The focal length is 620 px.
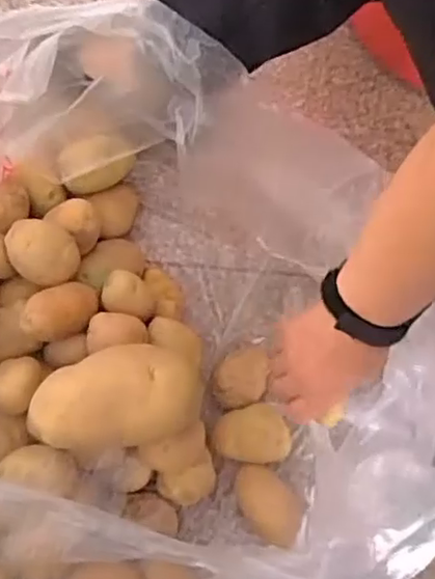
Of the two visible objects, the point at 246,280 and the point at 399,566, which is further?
the point at 246,280

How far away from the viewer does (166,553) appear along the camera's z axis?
44.3 centimetres

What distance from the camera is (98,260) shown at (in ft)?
1.968

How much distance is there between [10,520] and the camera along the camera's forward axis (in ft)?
1.496

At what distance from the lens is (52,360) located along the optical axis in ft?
1.869

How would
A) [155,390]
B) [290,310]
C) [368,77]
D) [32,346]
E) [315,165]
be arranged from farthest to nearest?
1. [368,77]
2. [290,310]
3. [315,165]
4. [32,346]
5. [155,390]

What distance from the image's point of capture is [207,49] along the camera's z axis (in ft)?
1.595

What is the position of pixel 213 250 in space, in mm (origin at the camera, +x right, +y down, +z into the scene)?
(-6, -42, 680)

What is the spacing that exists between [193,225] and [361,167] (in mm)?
190

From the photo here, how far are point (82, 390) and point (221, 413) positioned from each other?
0.183 meters

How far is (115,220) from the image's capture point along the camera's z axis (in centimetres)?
62.7

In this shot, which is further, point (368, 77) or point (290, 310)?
point (368, 77)

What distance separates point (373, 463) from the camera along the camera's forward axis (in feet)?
1.614

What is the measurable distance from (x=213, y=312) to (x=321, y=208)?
152mm

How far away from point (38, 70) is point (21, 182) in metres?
0.128

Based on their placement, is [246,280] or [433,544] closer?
[433,544]

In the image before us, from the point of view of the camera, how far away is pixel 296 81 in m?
0.735

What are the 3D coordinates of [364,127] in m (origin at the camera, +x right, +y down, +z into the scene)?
(0.165, -0.184, 0.729)

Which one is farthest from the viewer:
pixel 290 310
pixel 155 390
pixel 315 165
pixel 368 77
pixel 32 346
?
pixel 368 77

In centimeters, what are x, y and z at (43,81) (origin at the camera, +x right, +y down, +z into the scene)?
(-14.5, -17.3, 50.5)

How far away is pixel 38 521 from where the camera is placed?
44.6 centimetres

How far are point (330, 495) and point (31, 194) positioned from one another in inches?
15.91

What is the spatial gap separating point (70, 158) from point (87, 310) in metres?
0.158
